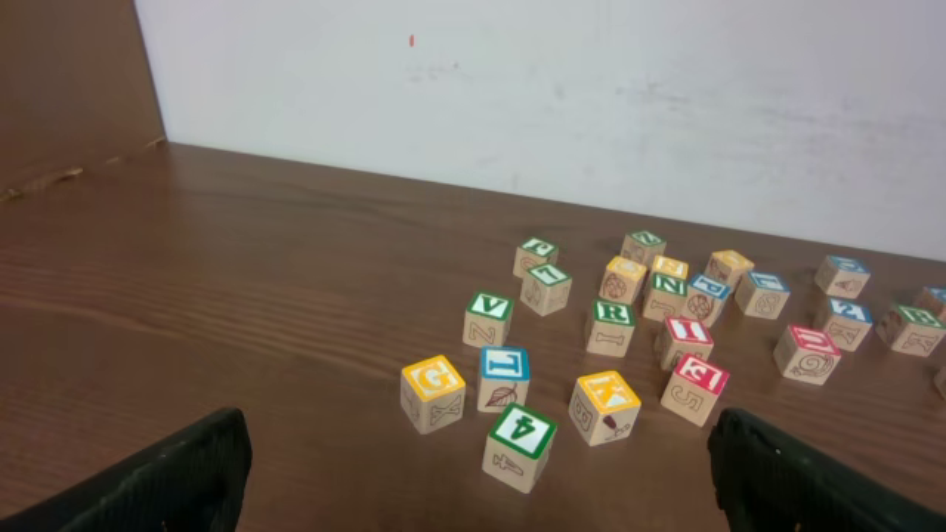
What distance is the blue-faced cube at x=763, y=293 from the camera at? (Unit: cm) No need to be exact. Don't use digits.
Forty-two centimetres

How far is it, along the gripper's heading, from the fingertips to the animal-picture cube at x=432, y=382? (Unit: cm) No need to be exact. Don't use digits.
Sixteen centimetres

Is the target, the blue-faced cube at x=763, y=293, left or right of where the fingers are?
Right

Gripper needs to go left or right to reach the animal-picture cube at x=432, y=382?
Left

